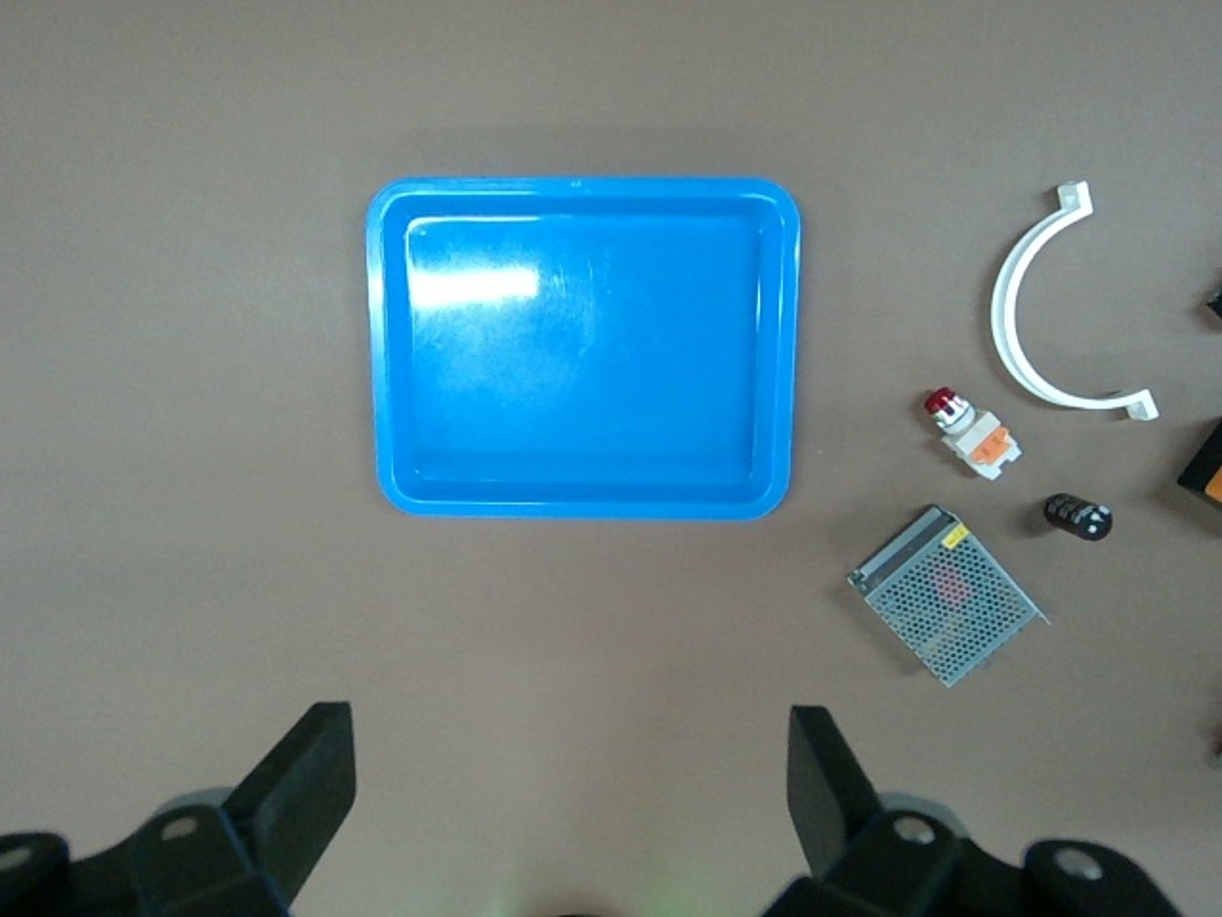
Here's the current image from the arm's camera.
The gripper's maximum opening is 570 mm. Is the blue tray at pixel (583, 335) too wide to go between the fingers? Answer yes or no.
No
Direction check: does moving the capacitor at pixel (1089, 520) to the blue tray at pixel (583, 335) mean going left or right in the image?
left
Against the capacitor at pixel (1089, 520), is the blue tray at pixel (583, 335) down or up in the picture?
up
